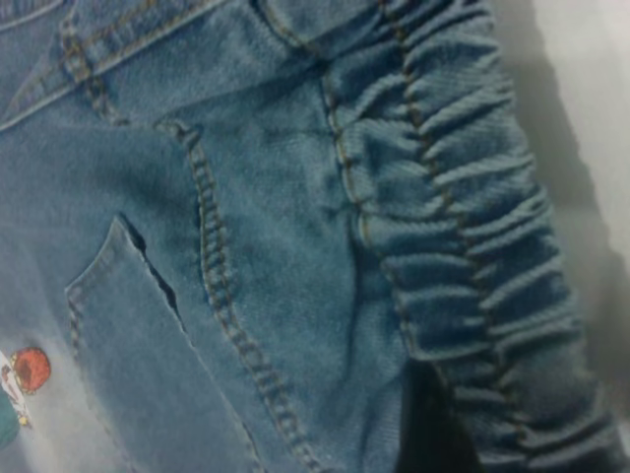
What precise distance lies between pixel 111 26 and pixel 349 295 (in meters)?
0.107

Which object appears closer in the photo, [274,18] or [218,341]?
[274,18]

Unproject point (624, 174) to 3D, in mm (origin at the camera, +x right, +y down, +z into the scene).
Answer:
(58, -12, 111)

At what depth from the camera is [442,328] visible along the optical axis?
133mm

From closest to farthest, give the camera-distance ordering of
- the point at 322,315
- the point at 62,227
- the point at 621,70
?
the point at 621,70, the point at 322,315, the point at 62,227

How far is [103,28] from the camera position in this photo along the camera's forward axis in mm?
182

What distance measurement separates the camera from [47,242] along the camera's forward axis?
0.905ft

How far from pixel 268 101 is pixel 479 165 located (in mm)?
60

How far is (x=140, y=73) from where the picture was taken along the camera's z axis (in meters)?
0.177

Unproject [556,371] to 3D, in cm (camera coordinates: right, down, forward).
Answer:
(4.8, 2.5, 11.8)

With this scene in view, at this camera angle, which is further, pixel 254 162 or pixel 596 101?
pixel 254 162

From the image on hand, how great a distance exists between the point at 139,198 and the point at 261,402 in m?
0.084

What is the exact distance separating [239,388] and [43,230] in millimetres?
135

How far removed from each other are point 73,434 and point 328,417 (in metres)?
0.227

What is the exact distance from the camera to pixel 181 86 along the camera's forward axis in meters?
0.168

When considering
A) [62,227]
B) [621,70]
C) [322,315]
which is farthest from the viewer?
[62,227]

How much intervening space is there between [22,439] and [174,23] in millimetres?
347

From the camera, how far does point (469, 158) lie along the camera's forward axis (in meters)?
0.123

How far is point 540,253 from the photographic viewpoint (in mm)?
118

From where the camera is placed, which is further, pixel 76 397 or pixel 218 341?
pixel 76 397

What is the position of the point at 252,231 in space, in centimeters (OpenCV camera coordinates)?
(-1.7, -0.3, 17.3)

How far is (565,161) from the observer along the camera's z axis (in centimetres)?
11.8

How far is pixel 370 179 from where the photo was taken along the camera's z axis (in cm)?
13.8
